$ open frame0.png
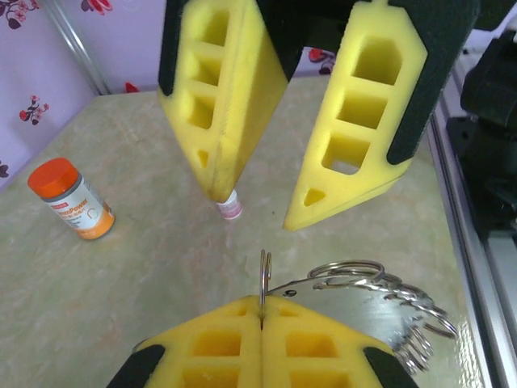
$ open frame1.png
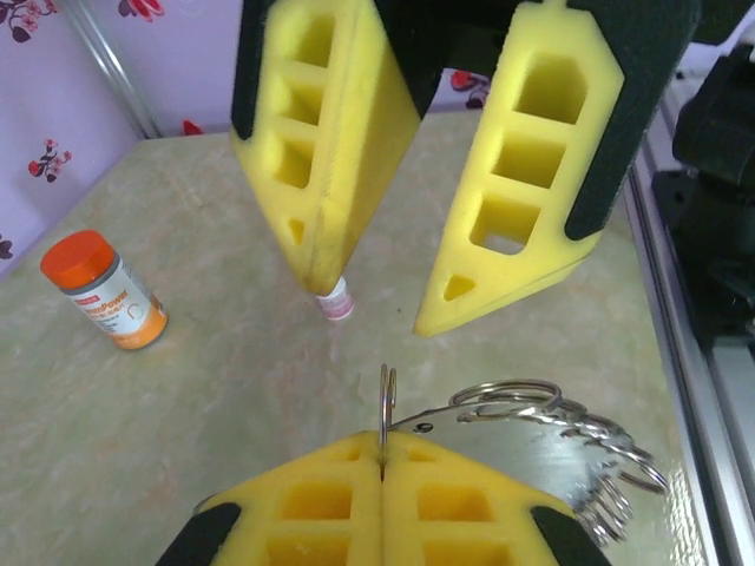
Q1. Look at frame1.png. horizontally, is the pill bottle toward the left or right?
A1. left

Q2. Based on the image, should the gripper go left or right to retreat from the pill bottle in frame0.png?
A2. right

